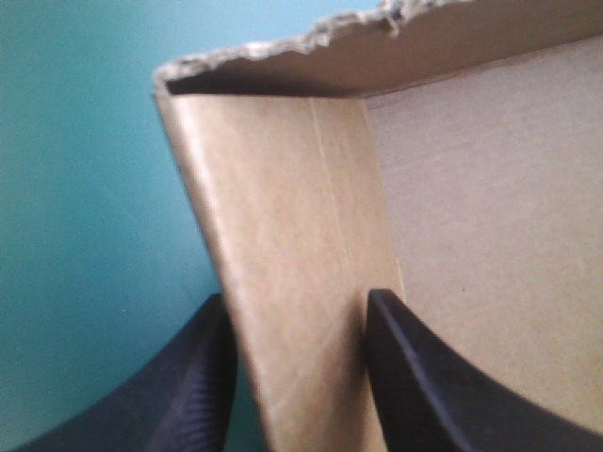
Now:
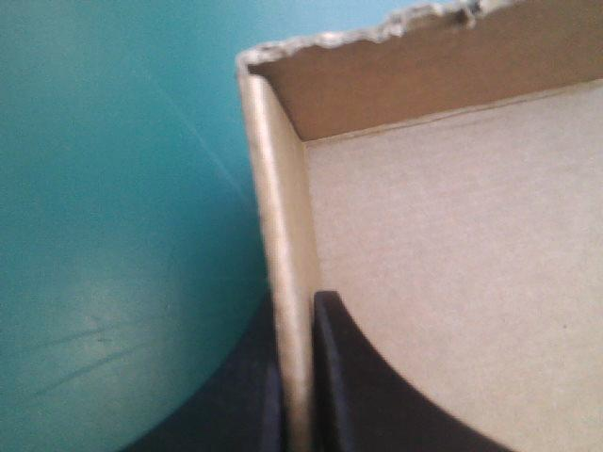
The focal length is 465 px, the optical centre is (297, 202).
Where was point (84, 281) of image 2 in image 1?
[37, 333]
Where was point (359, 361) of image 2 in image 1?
on the gripper
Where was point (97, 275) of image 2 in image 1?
[47, 329]
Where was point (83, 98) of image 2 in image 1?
[50, 212]
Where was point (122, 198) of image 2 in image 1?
[71, 275]
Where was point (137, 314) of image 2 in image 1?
[75, 355]
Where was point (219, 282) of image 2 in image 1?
[136, 330]
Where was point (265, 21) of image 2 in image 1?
[172, 168]
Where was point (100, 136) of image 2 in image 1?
[59, 235]
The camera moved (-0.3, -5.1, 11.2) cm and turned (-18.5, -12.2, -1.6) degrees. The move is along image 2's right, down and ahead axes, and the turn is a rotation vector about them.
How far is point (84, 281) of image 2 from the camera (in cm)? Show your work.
Match in image 1: (37, 333)
Lens distortion: small
With the camera's turn undone = (37, 333) rotated by (18.5, 12.2, 1.6) degrees = (160, 169)
Disparity in y = 169 − 281 = -112 px
Pixels from centre = 169 − 202 = -33 px
Depth = (focal length × move down − pixels from centre × move ahead) ÷ disparity = (465 × (-5.1) − (-33) × 11.2) ÷ (-112) = (-2371.5 − (-369.6)) ÷ (-112) = -2001.9 ÷ (-112) = 17.9 cm
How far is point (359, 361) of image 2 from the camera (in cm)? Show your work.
Match in image 1: it moves with the camera, so can't triangulate
Depth ≈ 8.3 cm
